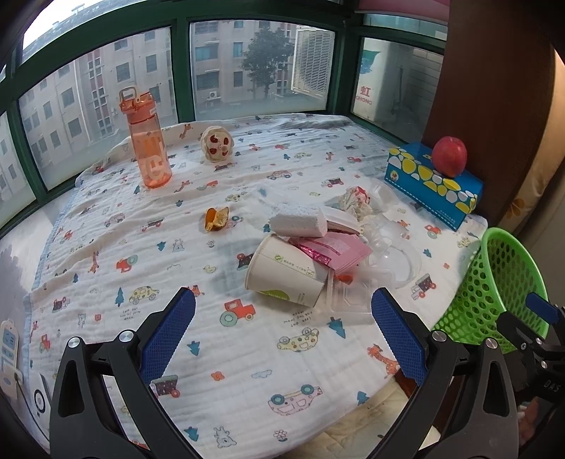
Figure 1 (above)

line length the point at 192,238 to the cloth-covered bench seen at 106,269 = 17.1 centimetres
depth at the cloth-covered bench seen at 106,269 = 27.0 centimetres
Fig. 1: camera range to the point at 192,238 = 33.2 centimetres
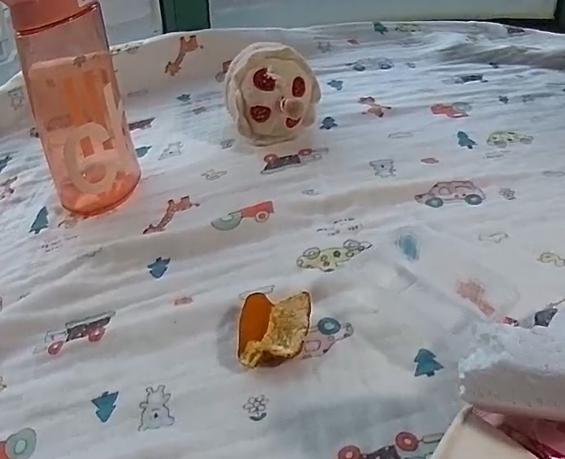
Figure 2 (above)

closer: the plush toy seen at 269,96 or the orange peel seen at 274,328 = The orange peel
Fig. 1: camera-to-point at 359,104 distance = 98.0 centimetres
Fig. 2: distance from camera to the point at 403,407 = 24.5 centimetres
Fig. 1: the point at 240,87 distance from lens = 61.4 centimetres
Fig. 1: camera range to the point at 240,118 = 66.8 centimetres
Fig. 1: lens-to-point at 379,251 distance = 32.5 centimetres
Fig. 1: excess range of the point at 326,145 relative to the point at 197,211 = 22.3 centimetres
